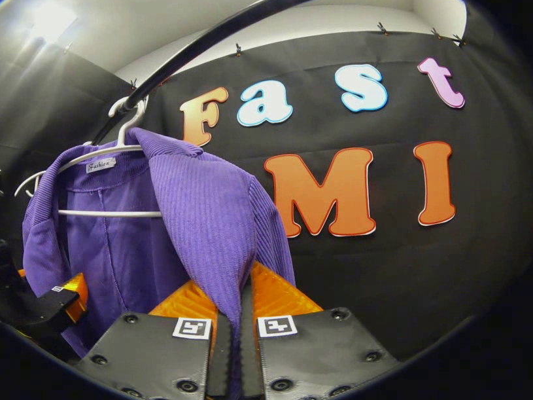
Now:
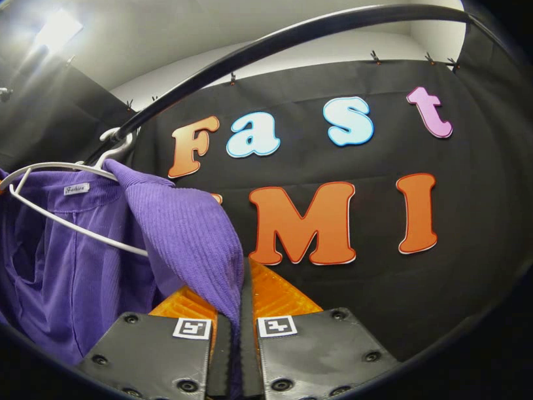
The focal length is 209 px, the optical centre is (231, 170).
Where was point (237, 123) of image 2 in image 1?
[246, 92]
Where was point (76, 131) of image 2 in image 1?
[80, 115]
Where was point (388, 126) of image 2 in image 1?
[401, 93]
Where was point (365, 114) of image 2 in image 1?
[378, 81]
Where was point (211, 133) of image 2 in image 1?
[220, 104]
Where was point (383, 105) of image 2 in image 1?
[395, 73]
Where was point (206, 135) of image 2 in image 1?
[215, 106]
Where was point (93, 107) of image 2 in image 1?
[96, 89]
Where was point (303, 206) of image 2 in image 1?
[320, 174]
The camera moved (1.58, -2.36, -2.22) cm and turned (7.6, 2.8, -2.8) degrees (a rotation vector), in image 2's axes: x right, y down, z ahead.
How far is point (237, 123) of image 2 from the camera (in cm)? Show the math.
Match in image 1: (246, 92)
Lens distortion: too large to triangulate
Depth ≈ 95.4 cm
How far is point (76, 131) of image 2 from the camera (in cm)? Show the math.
Match in image 1: (80, 115)
Lens distortion: too large to triangulate
Depth ≈ 102.5 cm
